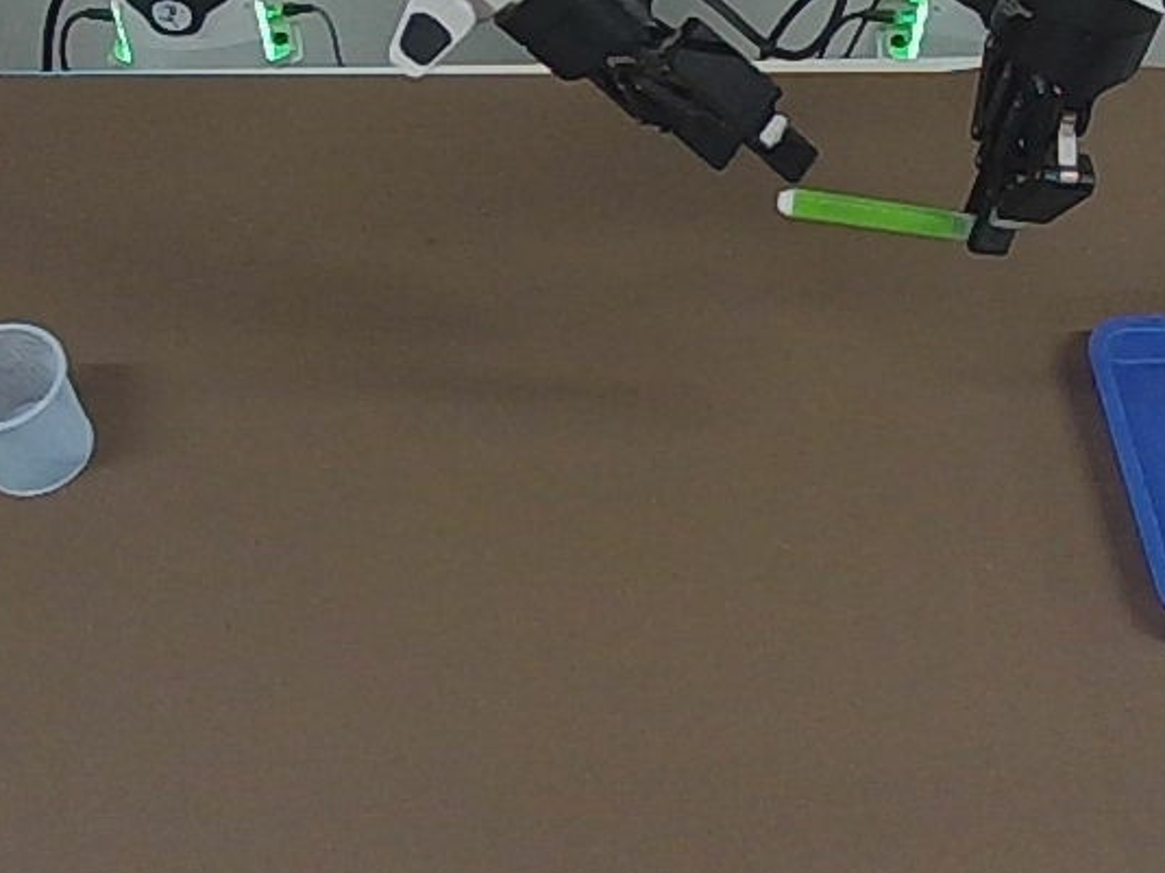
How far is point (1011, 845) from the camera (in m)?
0.849
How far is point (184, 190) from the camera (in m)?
1.150
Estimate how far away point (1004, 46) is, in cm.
64.5
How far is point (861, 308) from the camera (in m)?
1.094
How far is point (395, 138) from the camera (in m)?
1.192
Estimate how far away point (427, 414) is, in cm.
102.8
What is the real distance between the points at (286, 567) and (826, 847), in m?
0.415
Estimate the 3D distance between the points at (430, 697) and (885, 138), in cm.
63.8
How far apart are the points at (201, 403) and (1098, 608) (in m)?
0.678
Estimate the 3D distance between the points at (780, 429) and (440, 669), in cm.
31.2
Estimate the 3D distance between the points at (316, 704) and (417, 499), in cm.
16.3
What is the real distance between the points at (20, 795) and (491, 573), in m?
0.333
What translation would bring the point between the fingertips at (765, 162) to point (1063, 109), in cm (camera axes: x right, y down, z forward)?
13.3, -1.4, -8.9
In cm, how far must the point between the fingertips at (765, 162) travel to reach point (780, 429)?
34.0
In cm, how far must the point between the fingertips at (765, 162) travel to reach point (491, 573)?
38.3
